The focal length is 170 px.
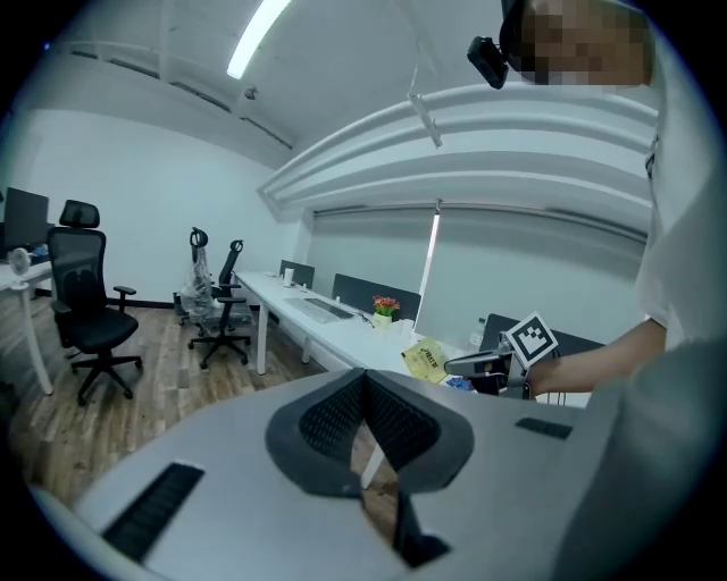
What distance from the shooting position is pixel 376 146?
3.596 ft

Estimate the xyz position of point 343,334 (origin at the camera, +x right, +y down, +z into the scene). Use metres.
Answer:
(-0.100, 0.231, 0.824)

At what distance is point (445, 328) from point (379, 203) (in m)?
1.334

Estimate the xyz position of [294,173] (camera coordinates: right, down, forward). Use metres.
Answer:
(-0.978, -1.621, 2.078)

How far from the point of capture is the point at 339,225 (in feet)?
6.784

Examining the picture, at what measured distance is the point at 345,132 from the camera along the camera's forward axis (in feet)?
3.234

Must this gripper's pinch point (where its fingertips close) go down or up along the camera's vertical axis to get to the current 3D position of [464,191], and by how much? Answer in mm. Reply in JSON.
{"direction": "up", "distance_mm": 747}

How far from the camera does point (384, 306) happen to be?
3.408 feet

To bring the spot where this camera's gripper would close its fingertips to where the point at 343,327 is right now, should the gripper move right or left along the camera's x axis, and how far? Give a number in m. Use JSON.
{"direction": "left", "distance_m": 0.119}

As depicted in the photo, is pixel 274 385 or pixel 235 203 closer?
pixel 274 385

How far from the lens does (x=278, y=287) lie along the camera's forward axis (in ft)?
5.178

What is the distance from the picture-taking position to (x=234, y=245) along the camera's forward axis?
1881 millimetres

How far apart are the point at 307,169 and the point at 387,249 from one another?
127.2 centimetres

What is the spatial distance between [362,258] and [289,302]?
0.924m

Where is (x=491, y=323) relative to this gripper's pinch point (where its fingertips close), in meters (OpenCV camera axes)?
(0.673, 0.143, 0.680)

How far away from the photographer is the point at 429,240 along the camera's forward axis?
4.408 ft

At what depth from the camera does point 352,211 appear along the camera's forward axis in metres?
1.912

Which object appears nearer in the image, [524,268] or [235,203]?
[524,268]

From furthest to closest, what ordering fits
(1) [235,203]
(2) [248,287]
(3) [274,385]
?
1. (1) [235,203]
2. (2) [248,287]
3. (3) [274,385]

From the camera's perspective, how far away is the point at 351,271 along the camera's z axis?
1.868 meters

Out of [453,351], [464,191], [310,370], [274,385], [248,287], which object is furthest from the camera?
[310,370]

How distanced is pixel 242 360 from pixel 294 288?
876 mm

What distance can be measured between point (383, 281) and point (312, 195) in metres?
1.626

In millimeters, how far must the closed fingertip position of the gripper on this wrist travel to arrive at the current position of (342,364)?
1824

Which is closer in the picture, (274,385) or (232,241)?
(274,385)

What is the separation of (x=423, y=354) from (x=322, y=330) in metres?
0.590

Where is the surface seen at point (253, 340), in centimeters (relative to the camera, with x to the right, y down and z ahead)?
(-133.5, 65.3, 183.4)
